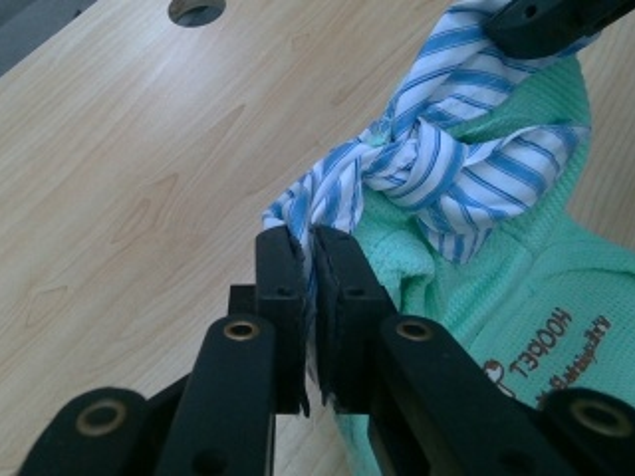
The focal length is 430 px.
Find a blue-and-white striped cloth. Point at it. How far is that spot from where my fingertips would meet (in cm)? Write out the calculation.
Where the fingertips would meet: at (294, 266), depth ≈ 11.4 cm
Blue-and-white striped cloth: at (467, 185), depth ≈ 11.1 cm
Forward = object depth − fingertip depth = 11.1 − 11.4 = -0.3 cm
Right of the fingertips ≈ 4.4 cm
Down from the fingertips ≈ -2.1 cm
Distance = √(forward² + right² + down²) = √((-0.3)² + 4.4² + (-2.1)²) = 4.9 cm
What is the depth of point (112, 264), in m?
0.26
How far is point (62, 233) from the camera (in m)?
0.28
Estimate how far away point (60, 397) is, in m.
0.23
